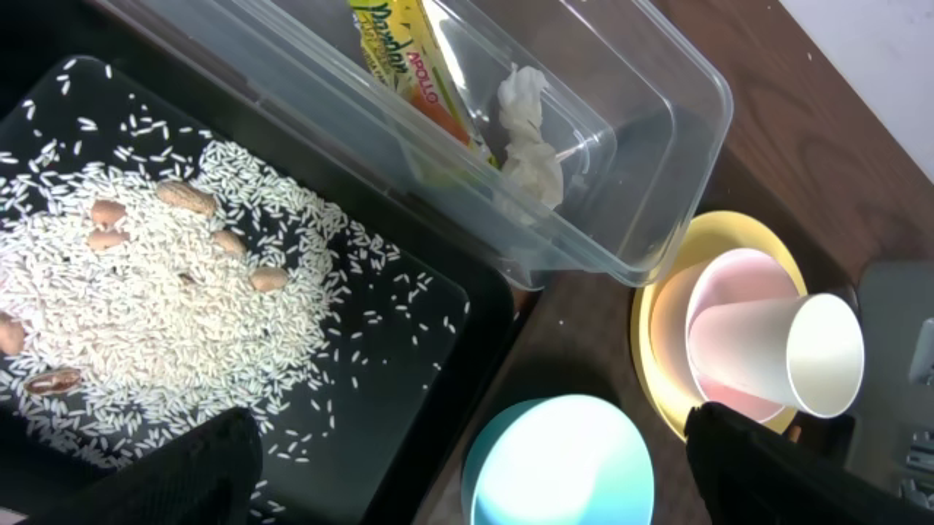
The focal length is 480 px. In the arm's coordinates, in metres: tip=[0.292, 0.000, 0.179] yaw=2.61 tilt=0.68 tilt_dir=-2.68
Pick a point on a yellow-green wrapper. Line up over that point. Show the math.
Yellow-green wrapper: pixel (402, 53)
Spot straight below the gripper: (334, 352)
Gap right in the image ≈ 0.029 m
Gap up in the image ≈ 0.170 m
Image right, in the arm's axes = (cos(yaw), sin(yaw)) = (cos(2.61), sin(2.61)) = (-0.862, 0.507)
Image up, in the arm's axes = (-sin(yaw), cos(yaw)) = (-0.507, -0.862)
Move = gap right × image right + gap up × image up = 0.029 × (-0.862, 0.507) + 0.170 × (-0.507, -0.862) = (-0.111, -0.132) m
New position = tip + move = (0.292, 0.000) + (-0.111, -0.132) = (0.181, -0.132) m
Length of the move = √((-0.111)² + (-0.132)²) = 0.172 m
Lined up before the move (within 0.02 m)? 0.172 ≥ 0.02, so no
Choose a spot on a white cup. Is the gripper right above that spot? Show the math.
White cup: pixel (817, 358)
Spot straight below the gripper: (334, 352)
Gap right in the image ≈ 0.294 m
Gap up in the image ≈ -0.006 m
Image right, in the arm's axes = (cos(yaw), sin(yaw)) = (cos(2.61), sin(2.61)) = (-0.862, 0.507)
Image up, in the arm's axes = (-sin(yaw), cos(yaw)) = (-0.507, -0.862)
Move = gap right × image right + gap up × image up = 0.294 × (-0.862, 0.507) + (-0.006) × (-0.507, -0.862) = (-0.250, 0.154) m
New position = tip + move = (0.292, 0.000) + (-0.250, 0.154) = (0.042, 0.154) m
Length of the move = √((-0.250)² + 0.154²) = 0.294 m
Lined up (within 0.02 m)? 0.294 ≥ 0.02, so no
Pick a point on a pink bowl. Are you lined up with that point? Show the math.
Pink bowl: pixel (742, 274)
Spot straight below the gripper: (334, 352)
Gap right in the image ≈ 0.277 m
Gap up in the image ≈ 0.050 m
Image right, in the arm's axes = (cos(yaw), sin(yaw)) = (cos(2.61), sin(2.61)) = (-0.862, 0.507)
Image up, in the arm's axes = (-sin(yaw), cos(yaw)) = (-0.507, -0.862)
Move = gap right × image right + gap up × image up = 0.277 × (-0.862, 0.507) + 0.050 × (-0.507, -0.862) = (-0.264, 0.097) m
New position = tip + move = (0.292, 0.000) + (-0.264, 0.097) = (0.028, 0.097) m
Length of the move = √((-0.264)² + 0.097²) = 0.281 m
Lined up (within 0.02 m)? 0.281 ≥ 0.02, so no
